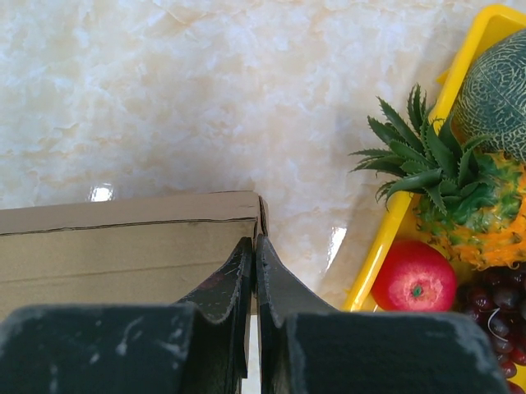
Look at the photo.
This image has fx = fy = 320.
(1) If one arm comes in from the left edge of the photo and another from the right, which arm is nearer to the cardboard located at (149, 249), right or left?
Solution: left
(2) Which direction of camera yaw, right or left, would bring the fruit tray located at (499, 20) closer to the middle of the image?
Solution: right
